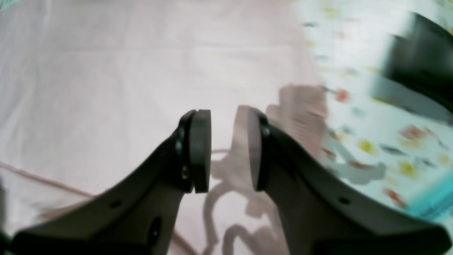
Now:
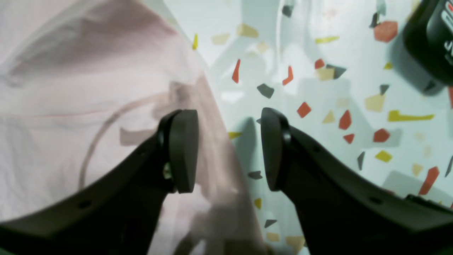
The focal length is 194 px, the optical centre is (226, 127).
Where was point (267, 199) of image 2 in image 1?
[339, 44]
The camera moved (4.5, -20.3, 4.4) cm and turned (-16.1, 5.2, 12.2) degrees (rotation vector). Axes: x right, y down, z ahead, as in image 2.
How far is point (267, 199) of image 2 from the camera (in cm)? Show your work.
In image 1: (339, 44)
Lens distortion: small
Without the rotation = (339, 44) rotated by (16.1, -5.2, -12.2) degrees = (307, -50)
Shift in y = -50 - 199 = -249 px
Pixels from centre = -50 - 127 = -177 px
Depth = (focal length * move down - pixels from centre * move ahead) / shift = (194 * (-20.3) - (-177) * 4.4) / (-249) = (-3938.2 - (-778.8)) / (-249) = -3159.4 / (-249) = 12.7 cm
